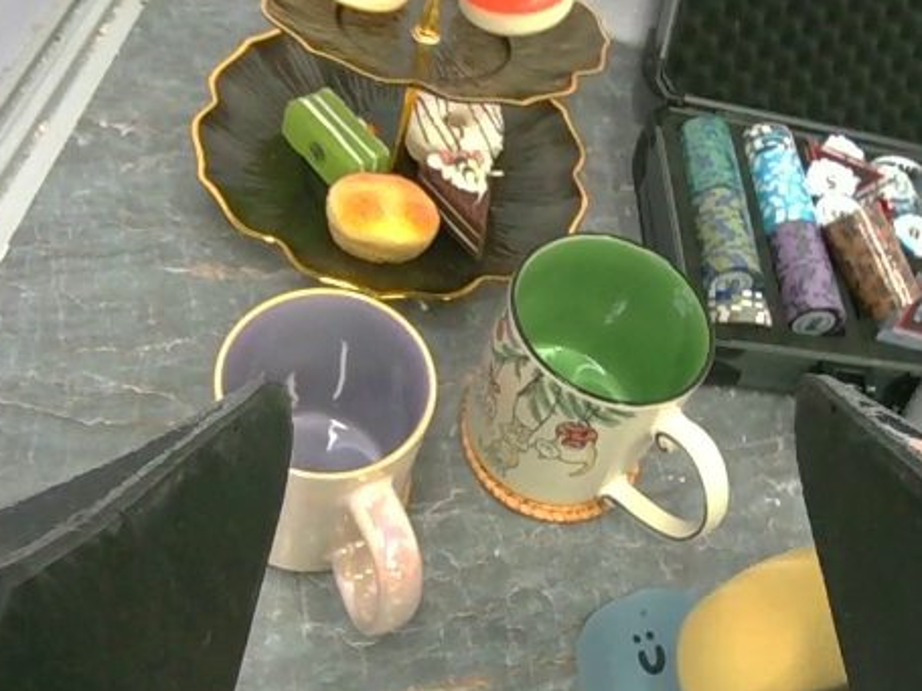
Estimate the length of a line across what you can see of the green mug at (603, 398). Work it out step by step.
True size ≈ 15.0 cm
Opposite edges: (586, 516), (627, 242)
Size in the image = √((627 - 586)² + (516 - 242)²) = 277 px
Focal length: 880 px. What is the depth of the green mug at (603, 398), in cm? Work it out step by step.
Depth = focal length × true size / size in the image = 880 × 15.0 / 277 = 47.7 cm
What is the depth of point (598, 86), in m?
0.71
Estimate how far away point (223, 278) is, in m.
0.50
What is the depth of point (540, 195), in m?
0.58
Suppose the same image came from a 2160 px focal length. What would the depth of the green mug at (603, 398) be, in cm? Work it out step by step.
Depth = focal length × true size / size in the image = 2160 × 15.0 / 277 = 117.0 cm
